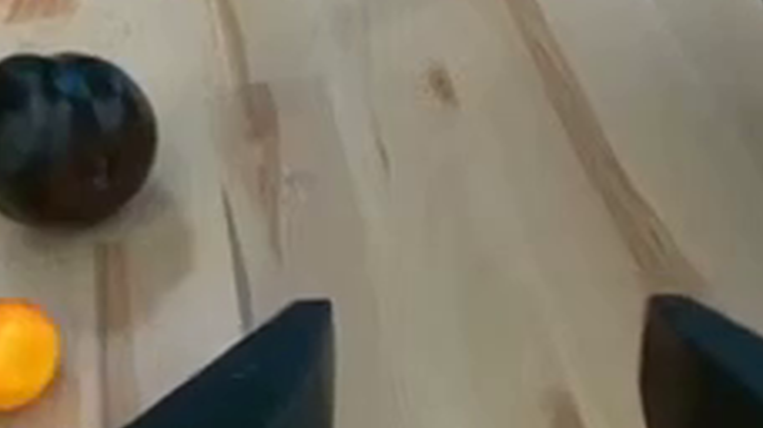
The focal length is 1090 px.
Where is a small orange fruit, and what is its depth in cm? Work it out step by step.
Position in the image: (1, 346)
Edge pixels: (5, 302), (5, 409)
Size in pixels = 409 − 302 = 107 px
Physical size ≈ 3.0 cm
Depth = focal length × physical size / size in pixels = 1090 × 3.0 / 107 = 30.6 cm
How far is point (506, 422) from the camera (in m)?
0.304
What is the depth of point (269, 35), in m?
0.431
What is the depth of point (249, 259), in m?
0.351
